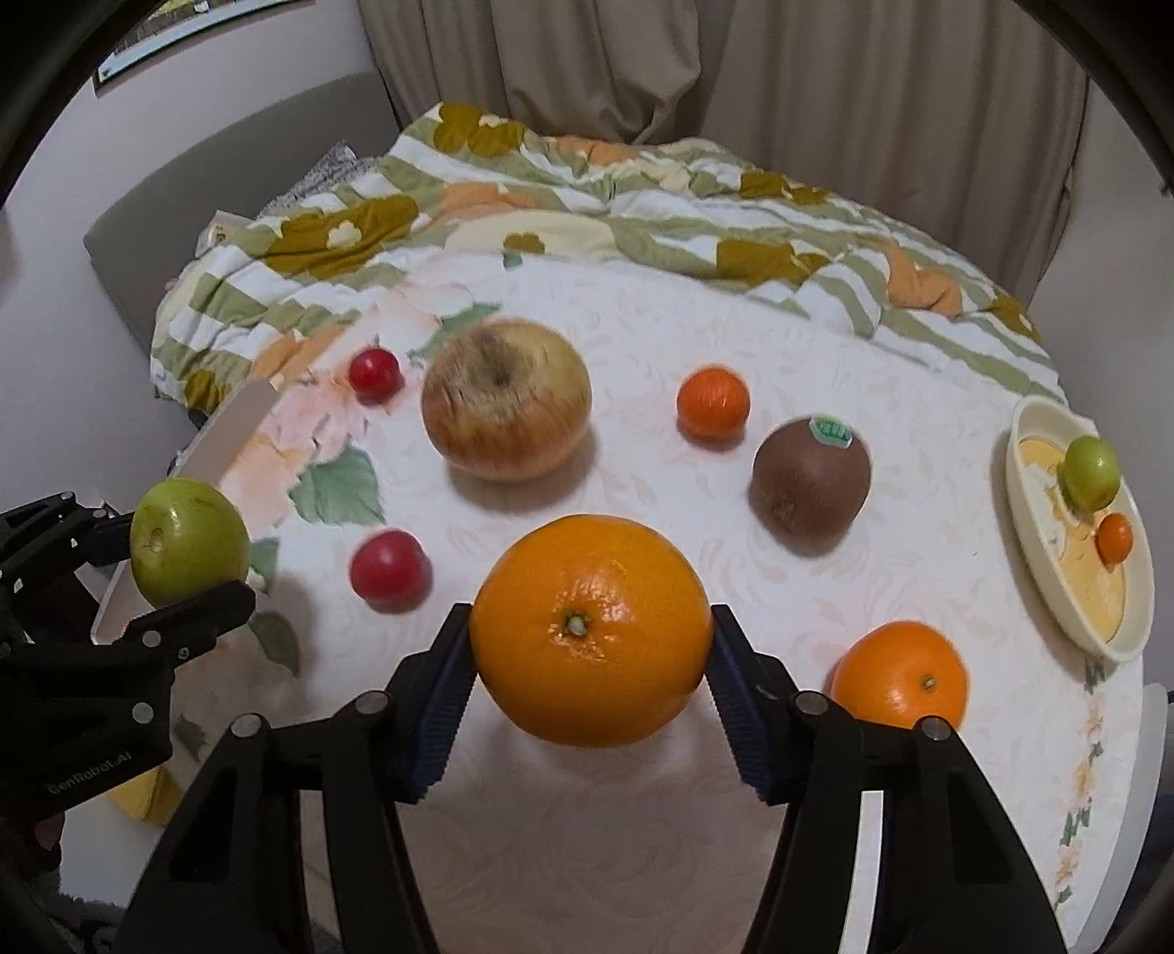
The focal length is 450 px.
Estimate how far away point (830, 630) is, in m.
0.166
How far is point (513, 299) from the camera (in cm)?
28.8
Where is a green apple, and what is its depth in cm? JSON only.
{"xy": [202, 558], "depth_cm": 10.8}
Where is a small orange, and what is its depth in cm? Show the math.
Pixel: (711, 398)
Edge pixels: (676, 402), (750, 402)
Size in the image = 750 - 676 = 74 px
Real size ~ 3.5 cm
Depth = focal length * real size / size in the image = 450 * 3.5 / 74 = 21.3 cm
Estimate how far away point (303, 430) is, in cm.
23.4
